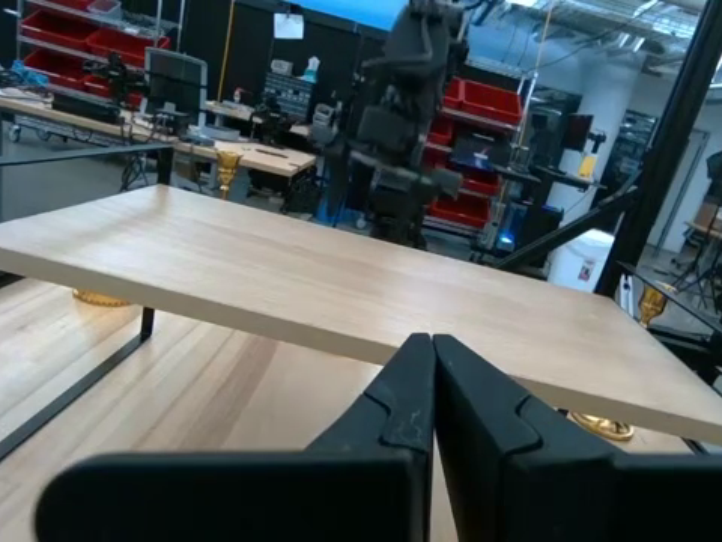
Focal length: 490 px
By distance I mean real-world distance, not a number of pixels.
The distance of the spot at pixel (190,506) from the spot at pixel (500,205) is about 4.3 m.
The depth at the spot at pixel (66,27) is 4.1 m.
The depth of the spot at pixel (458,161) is 4.1 m.
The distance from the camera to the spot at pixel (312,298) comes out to 0.3 m.
